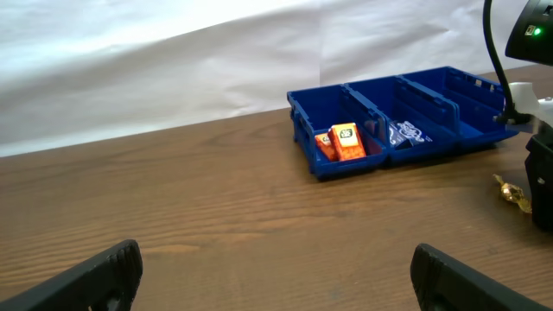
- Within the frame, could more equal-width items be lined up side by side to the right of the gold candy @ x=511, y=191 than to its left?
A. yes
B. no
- B. no
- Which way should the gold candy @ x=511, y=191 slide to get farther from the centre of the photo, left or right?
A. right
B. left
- A. right
